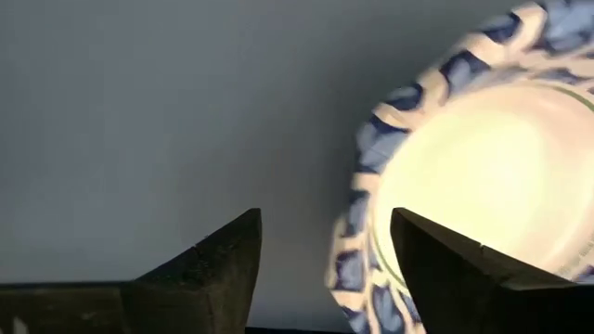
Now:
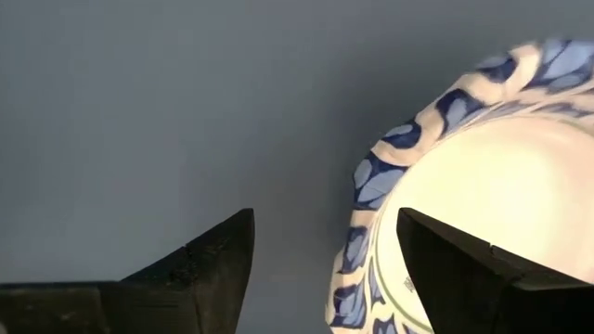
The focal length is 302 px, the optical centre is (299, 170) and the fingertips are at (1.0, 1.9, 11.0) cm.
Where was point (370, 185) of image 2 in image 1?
[372, 148]
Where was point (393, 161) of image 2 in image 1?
[397, 124]
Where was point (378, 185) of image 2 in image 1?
[380, 147]
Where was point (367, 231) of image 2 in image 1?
[367, 195]
